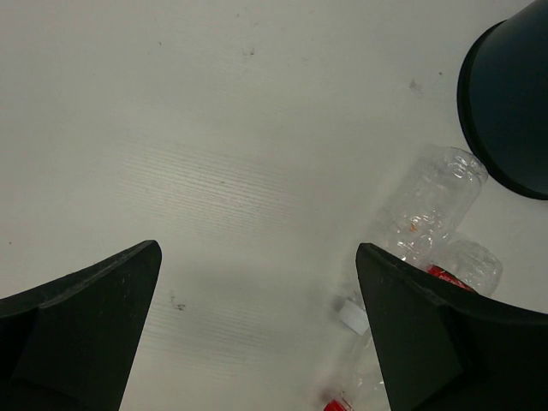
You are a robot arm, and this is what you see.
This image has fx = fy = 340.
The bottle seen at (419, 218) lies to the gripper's right.
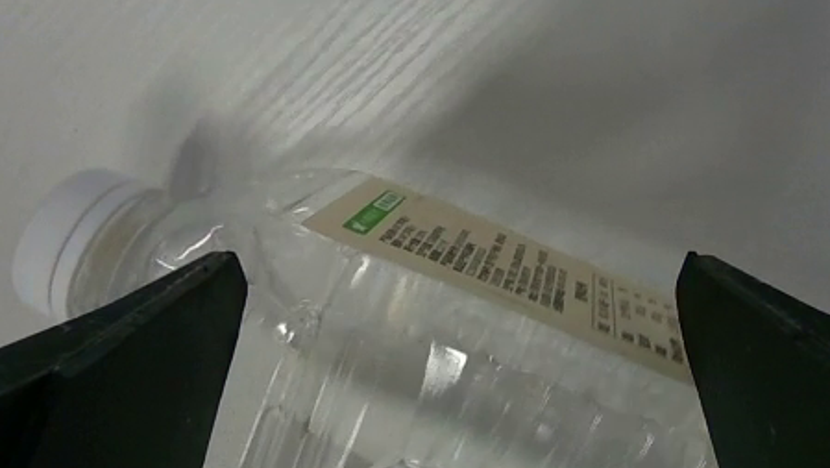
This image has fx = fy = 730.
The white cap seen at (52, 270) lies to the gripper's left.
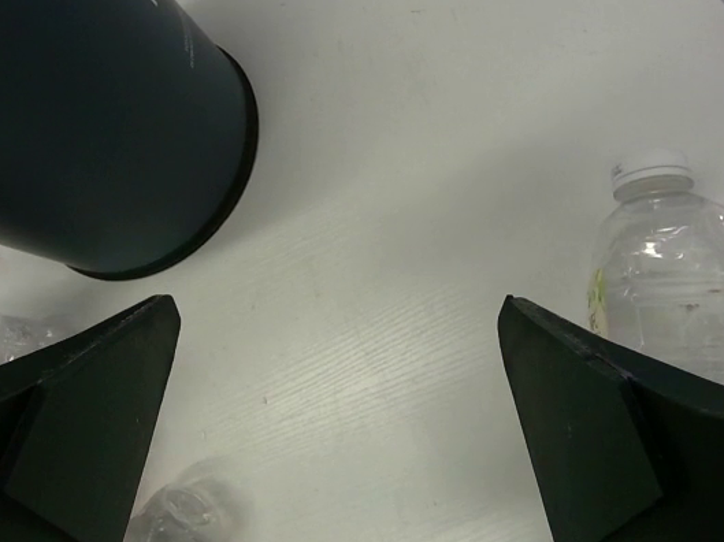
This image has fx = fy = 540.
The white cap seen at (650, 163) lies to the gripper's right.
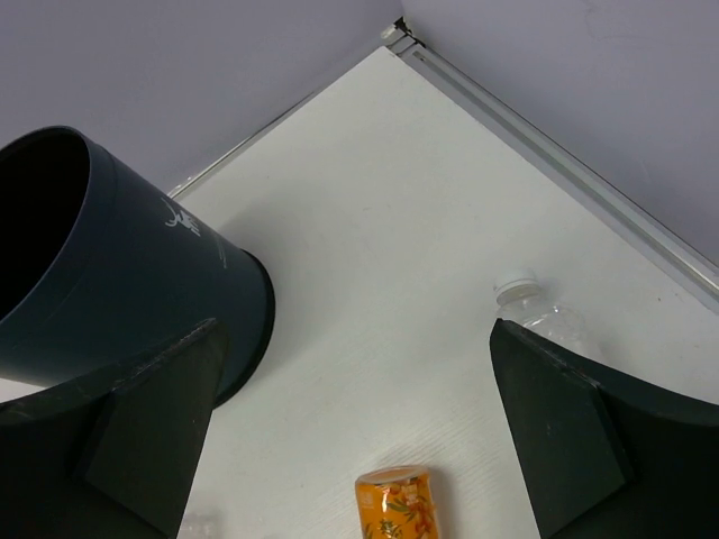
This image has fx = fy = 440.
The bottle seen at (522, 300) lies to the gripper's right.
